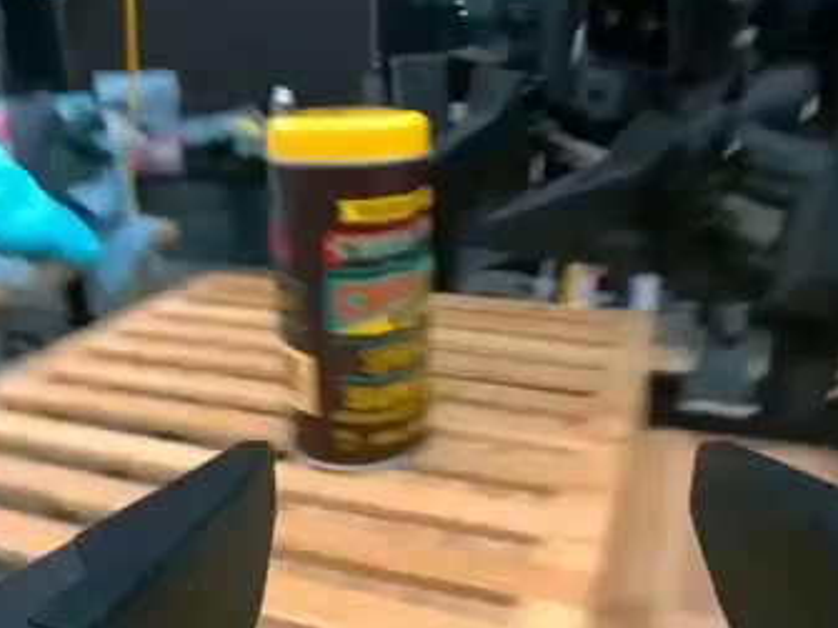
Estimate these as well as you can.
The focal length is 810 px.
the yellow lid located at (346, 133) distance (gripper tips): 5 inches.
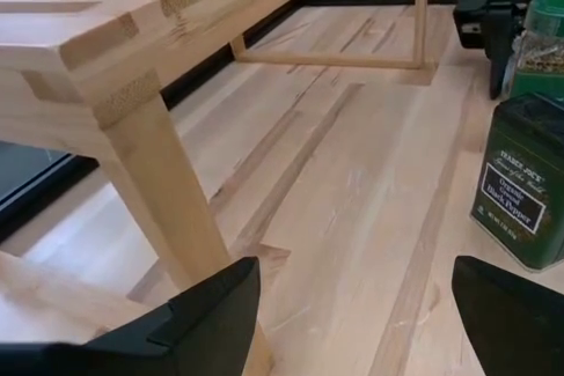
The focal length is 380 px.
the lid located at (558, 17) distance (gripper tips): 9 inches.
